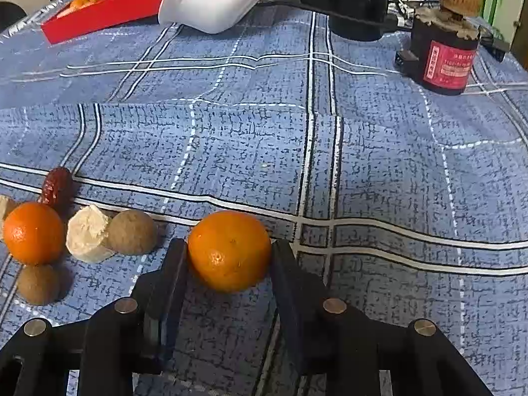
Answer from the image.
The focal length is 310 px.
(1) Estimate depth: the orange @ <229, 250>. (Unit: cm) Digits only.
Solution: 10.7
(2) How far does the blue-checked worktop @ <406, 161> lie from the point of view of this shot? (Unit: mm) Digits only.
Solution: 149
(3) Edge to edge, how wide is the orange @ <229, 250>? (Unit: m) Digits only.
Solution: 0.031
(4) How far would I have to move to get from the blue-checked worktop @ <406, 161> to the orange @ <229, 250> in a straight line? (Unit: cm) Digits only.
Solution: 11.2
